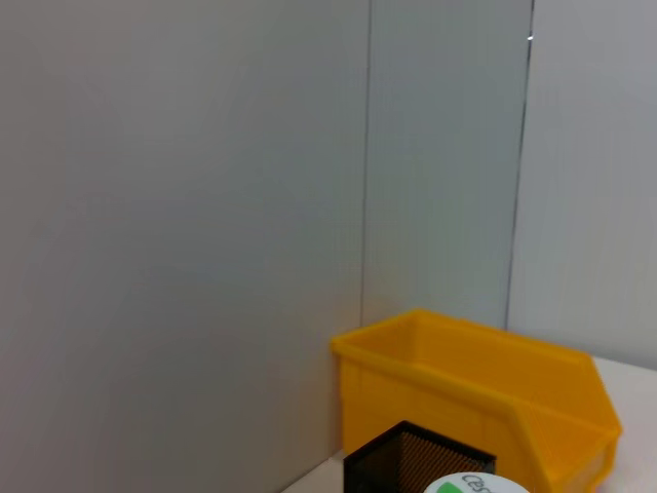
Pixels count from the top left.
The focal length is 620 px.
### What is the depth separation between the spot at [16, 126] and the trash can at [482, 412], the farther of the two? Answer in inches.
6

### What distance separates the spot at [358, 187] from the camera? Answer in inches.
23

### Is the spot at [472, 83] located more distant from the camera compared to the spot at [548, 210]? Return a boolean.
False

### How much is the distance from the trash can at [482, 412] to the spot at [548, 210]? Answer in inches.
19

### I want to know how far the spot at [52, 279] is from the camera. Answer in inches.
14

